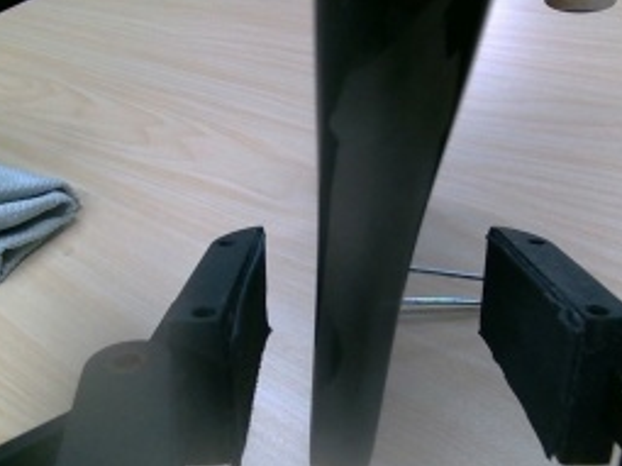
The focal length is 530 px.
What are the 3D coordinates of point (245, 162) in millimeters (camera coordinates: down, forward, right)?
(-40, 306, -37)

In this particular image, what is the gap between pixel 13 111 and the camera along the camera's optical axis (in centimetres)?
40.4

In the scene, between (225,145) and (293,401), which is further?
(225,145)

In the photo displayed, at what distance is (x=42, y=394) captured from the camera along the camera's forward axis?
0.705ft

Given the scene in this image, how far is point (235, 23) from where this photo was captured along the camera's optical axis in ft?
1.490

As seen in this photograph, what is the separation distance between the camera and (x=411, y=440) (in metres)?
0.176

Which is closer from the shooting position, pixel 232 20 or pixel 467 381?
pixel 467 381

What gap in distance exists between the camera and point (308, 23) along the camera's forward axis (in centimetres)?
43.0

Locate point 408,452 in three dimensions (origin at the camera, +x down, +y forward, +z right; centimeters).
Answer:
(7.2, 17.3, 3.2)

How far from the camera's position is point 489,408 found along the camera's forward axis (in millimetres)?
179

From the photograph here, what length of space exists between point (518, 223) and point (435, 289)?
0.175 feet

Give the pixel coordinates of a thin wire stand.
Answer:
(440, 286)

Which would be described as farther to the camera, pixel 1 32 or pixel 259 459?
pixel 1 32

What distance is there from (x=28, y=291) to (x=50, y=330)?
3.3cm

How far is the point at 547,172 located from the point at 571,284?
0.657 feet

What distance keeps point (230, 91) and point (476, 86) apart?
16.4 centimetres

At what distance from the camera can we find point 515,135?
0.283 meters

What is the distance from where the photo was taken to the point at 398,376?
0.194 meters
